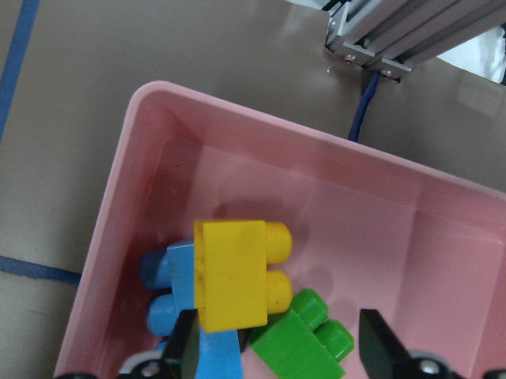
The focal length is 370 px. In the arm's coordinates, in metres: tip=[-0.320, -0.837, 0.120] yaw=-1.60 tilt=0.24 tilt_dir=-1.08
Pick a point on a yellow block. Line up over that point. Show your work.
Yellow block: pixel (238, 292)
Where the gripper would land: (256, 288)
Gap right in the picture ≈ -0.011 m
Gap up in the picture ≈ -0.001 m
Picture right, in the arm's axes = (cos(yaw), sin(yaw)) = (cos(-1.60), sin(-1.60)) = (-0.029, -1.000)
Picture up, in the arm's axes = (-sin(yaw), cos(yaw)) = (1.000, -0.029)
Move = gap right × picture right + gap up × picture up = -0.011 × (-0.029, -1.000) + (-0.001) × (1.000, -0.029) = (-0.001, 0.011) m
Goal = tip + move = (-0.320, -0.837) + (-0.001, 0.011) = (-0.321, -0.826) m
Length of the move = √((-0.001)² + 0.011²) = 0.011 m
Lined up to begin with (within 0.02 m)? 0.011 < 0.02, so yes
